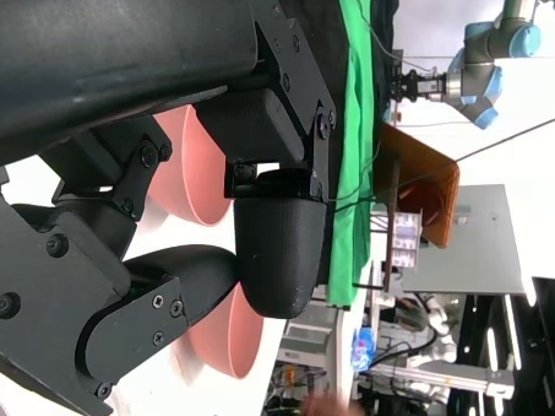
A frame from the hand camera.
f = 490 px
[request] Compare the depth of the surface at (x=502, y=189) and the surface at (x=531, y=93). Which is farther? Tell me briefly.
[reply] I'd go with the surface at (x=531, y=93).
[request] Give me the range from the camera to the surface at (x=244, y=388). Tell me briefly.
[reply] 0.68 m from the camera.
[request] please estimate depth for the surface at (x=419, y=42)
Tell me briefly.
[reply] Approximately 2.05 m.
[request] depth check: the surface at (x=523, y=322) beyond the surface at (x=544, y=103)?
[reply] yes
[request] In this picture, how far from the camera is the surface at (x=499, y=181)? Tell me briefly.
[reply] 2.30 m or so.
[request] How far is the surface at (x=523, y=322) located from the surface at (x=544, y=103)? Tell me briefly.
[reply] roughly 2.93 m
